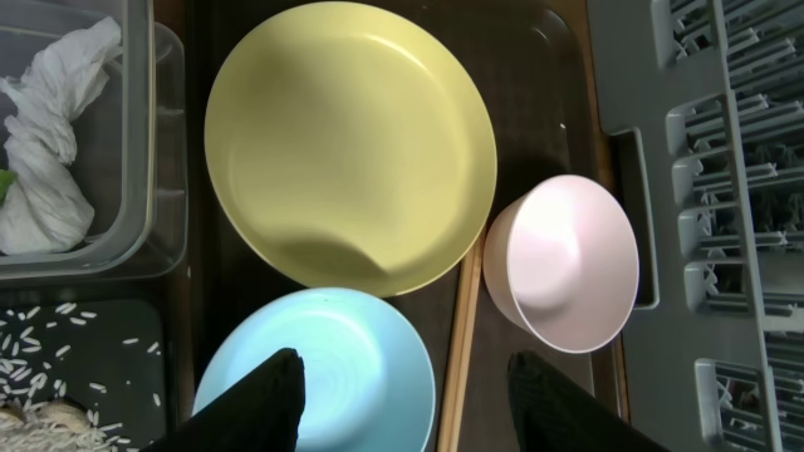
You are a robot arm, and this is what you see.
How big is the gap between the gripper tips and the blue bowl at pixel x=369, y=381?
~176 millimetres

